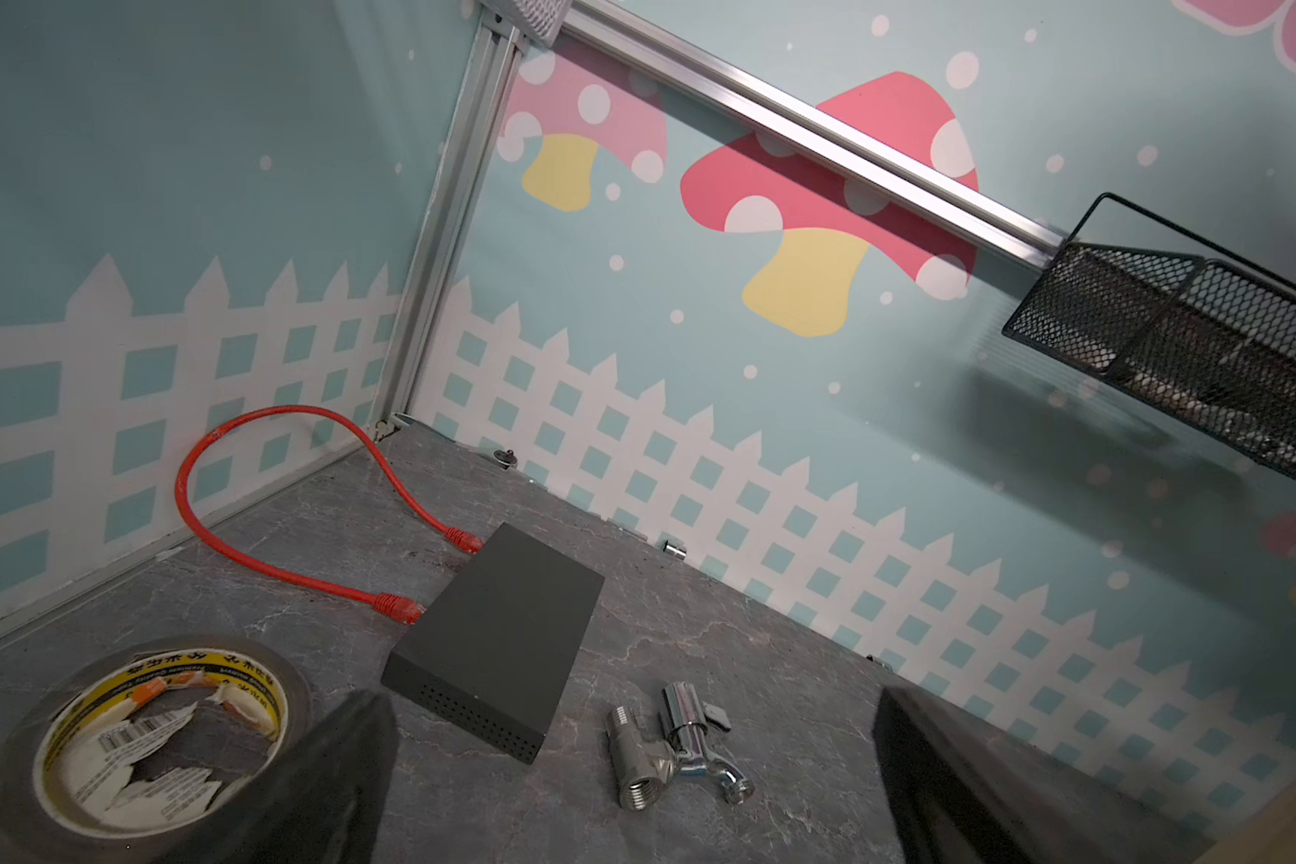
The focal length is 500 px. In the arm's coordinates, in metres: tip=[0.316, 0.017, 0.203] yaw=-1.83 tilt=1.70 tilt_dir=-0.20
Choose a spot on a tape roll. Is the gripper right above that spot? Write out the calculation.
Tape roll: at (207, 669)
Where the gripper would land: below the image
Gap right in the image: about -0.147 m
Gap up in the image: about 0.125 m
Image right, in the arm's axes = (cos(yaw), sin(yaw)) = (cos(-1.83), sin(-1.83)) = (-0.256, -0.967)
Image up, in the arm's axes = (-sin(yaw), cos(yaw)) = (0.967, -0.256)
Move = gap right * image right + gap up * image up = -0.147 * (-0.256, -0.967) + 0.125 * (0.967, -0.256) = (0.159, 0.110) m
New position = tip + move = (0.316, 0.017) + (0.159, 0.110) = (0.475, 0.127) m
Distance to move = sqrt(0.159^2 + 0.110^2) = 0.193 m
Lined up (within 0.02 m)? 0.193 >= 0.02, so no
